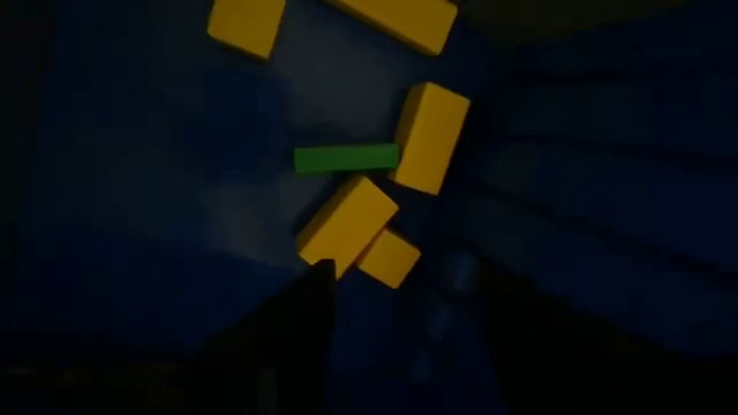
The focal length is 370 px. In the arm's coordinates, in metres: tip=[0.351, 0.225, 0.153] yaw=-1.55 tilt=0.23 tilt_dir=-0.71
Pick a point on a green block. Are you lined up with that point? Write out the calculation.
Green block: pixel (373, 156)
Where the gripper would land: (362, 213)
Offset right in the image ≈ 0.007 m
Offset up in the image ≈ 0.031 m
Image right, in the arm's axes = (cos(yaw), sin(yaw)) = (cos(-1.55), sin(-1.55)) = (0.021, -1.000)
Image up, in the arm's axes = (-sin(yaw), cos(yaw)) = (1.000, 0.021)
Move = offset right · image right + offset up · image up = 0.007 · (0.021, -1.000) + 0.031 · (1.000, 0.021) = (0.031, -0.006) m
Target = tip + move = (0.351, 0.225) + (0.031, -0.006) = (0.382, 0.219) m
Distance to move = √(0.031² + (-0.006)²) = 0.032 m
Lined up (within 0.02 m)? 0.032 ≥ 0.02, so no
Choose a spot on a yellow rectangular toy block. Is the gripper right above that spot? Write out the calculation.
Yellow rectangular toy block: pixel (434, 111)
Where the gripper would land: (362, 213)
Offset right in the image ≈ 0.041 m
Offset up in the image ≈ 0.055 m
Image right, in the arm's axes = (cos(yaw), sin(yaw)) = (cos(-1.55), sin(-1.55)) = (0.021, -1.000)
Image up, in the arm's axes = (-sin(yaw), cos(yaw)) = (1.000, 0.021)
Move = offset right · image right + offset up · image up = 0.041 · (0.021, -1.000) + 0.055 · (1.000, 0.021) = (0.056, -0.040) m
Target = tip + move = (0.351, 0.225) + (0.056, -0.040) = (0.407, 0.185) m
Distance to move = √(0.056² + (-0.040)²) = 0.069 m
Lined up (within 0.02 m)? 0.069 ≥ 0.02, so no
